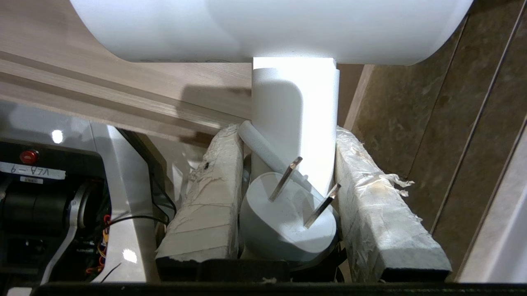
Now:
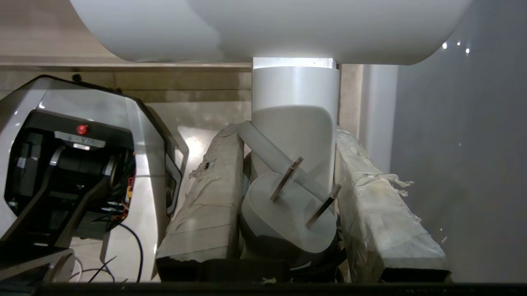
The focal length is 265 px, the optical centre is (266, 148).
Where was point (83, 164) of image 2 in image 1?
[39, 201]
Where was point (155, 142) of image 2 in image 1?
[136, 168]
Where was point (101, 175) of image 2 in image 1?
[65, 214]
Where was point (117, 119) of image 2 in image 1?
[80, 139]
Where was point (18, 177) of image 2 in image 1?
out of view
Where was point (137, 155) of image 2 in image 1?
[112, 187]
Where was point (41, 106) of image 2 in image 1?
out of view
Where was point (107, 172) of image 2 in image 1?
[73, 210]
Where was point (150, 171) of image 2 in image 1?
[131, 206]
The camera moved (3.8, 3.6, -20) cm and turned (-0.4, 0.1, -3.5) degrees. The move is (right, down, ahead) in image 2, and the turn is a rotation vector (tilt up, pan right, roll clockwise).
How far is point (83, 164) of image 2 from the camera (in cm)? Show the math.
Match in image 1: (39, 201)
Lens distortion: small
With the camera's turn undone = (39, 201) rotated by (0.4, -0.1, 3.5) degrees = (36, 185)
Disparity in x = 36 − 83 = -47 px
Pixels from centre = 36 − 266 = -230 px
Depth = (focal length × move right − pixels from centre × move ahead) / disparity = (265 × 3.8 − (-230) × (-20)) / (-47) = (1007 − 4600) / (-47) = -3593 / (-47) = 76.4 cm
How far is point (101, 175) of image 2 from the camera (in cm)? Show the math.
Match in image 1: (65, 214)
Lens distortion: small
With the camera's turn undone = (65, 214) rotated by (0.4, -0.1, 3.5) degrees = (61, 200)
Disparity in x = 61 − 101 = -40 px
Pixels from centre = 61 − 266 = -205 px
Depth = (focal length × move right − pixels from centre × move ahead) / disparity = (265 × 3.8 − (-205) × (-20)) / (-40) = (1007 − 4100) / (-40) = -3093 / (-40) = 77.3 cm
